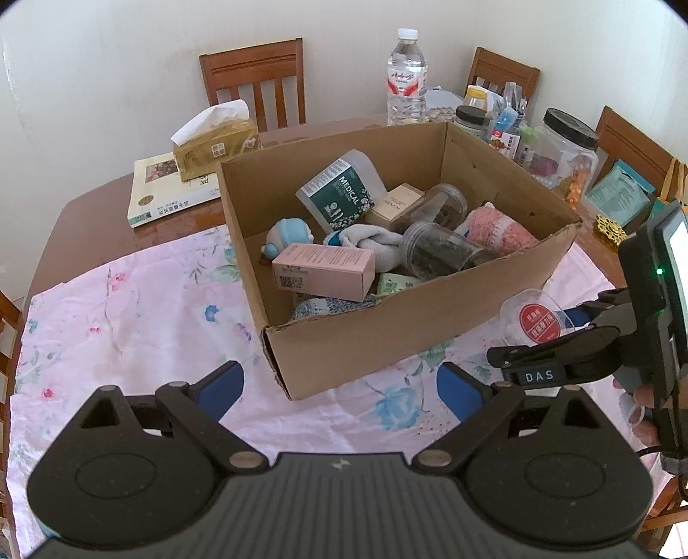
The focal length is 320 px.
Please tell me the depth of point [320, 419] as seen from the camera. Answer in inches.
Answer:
~9.2 in.
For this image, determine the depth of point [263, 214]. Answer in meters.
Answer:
~0.353 m.
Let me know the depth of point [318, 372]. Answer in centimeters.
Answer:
~21.5 cm.
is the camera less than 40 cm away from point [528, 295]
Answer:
Yep.
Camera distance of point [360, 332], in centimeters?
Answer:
~19.0 cm.
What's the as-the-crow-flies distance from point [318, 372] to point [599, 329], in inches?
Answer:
~7.8 in.
